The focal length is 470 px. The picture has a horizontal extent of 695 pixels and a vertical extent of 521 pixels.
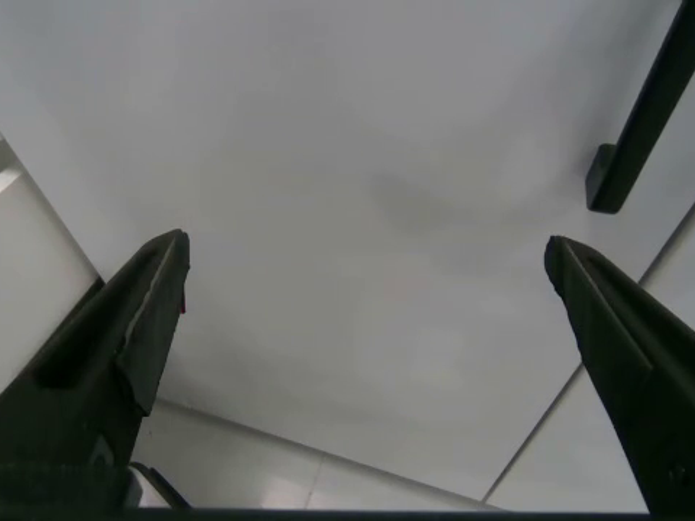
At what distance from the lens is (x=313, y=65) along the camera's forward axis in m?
0.216

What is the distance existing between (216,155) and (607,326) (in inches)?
9.22

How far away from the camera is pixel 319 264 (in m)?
0.320

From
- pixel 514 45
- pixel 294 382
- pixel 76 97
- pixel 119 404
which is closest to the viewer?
pixel 119 404

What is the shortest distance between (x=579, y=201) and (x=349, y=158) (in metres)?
0.114

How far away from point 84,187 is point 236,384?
0.262m

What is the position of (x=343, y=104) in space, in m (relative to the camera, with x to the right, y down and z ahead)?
(-0.002, -0.074, 0.226)

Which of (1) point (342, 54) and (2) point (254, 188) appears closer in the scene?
(1) point (342, 54)

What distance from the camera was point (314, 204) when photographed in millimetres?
281

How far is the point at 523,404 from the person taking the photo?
14.06 inches

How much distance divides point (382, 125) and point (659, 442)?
17.9 cm

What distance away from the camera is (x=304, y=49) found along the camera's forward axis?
8.32 inches

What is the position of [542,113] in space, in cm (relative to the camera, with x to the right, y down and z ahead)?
(8.2, -6.2, 20.0)

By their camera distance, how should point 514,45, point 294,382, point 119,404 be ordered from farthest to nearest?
point 294,382
point 514,45
point 119,404

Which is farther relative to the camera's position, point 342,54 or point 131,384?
point 342,54

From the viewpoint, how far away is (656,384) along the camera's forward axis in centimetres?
8.2

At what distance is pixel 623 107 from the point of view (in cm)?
18.7

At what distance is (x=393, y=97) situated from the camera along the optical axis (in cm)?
21.6

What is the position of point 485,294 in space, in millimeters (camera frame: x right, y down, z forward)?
(83, 21, 287)

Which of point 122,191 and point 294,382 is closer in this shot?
point 122,191

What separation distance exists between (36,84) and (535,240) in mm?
300

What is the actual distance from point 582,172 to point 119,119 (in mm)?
254

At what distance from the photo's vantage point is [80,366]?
7.9cm
